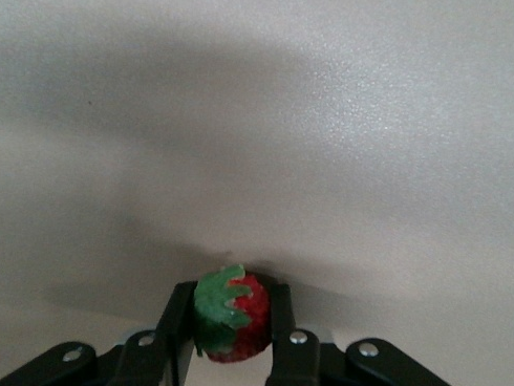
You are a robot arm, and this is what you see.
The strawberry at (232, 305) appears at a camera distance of 5.3 in.
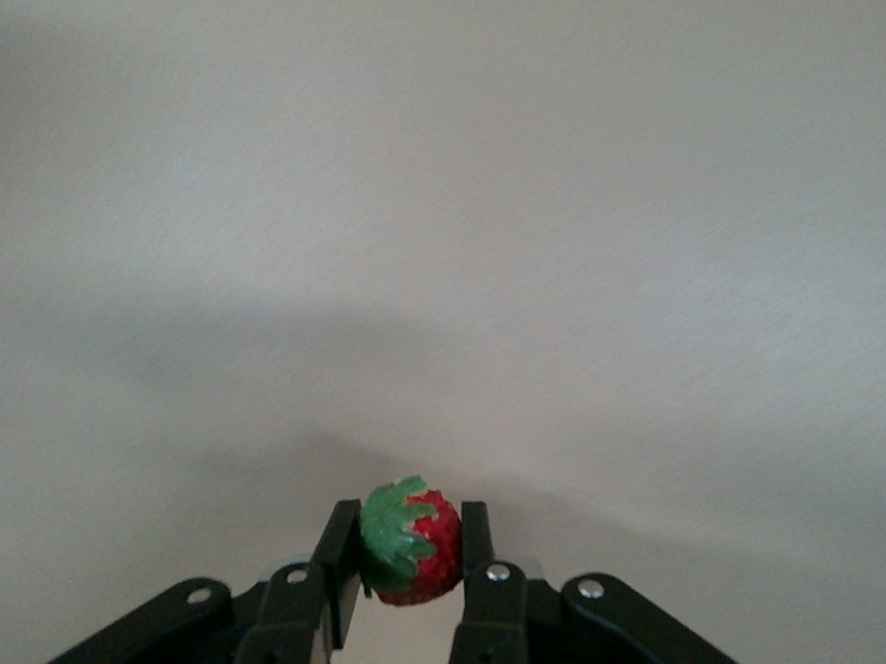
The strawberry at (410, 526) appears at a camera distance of 5.3 in.
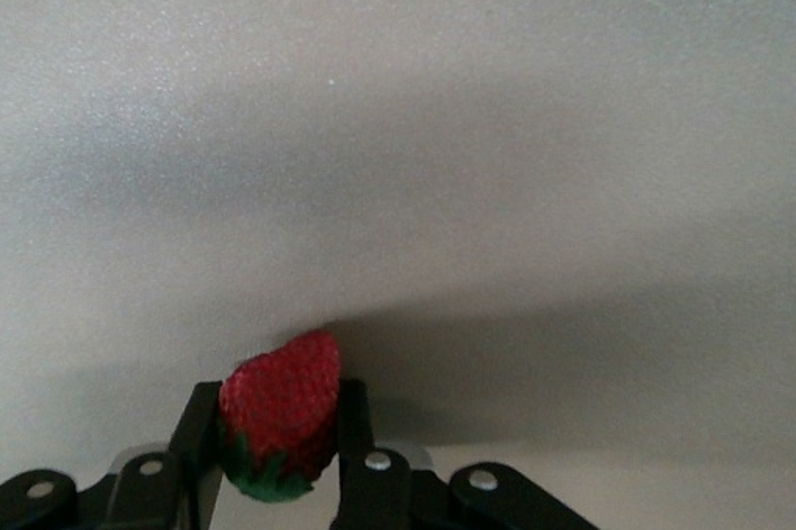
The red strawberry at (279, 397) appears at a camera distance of 5.3 in.
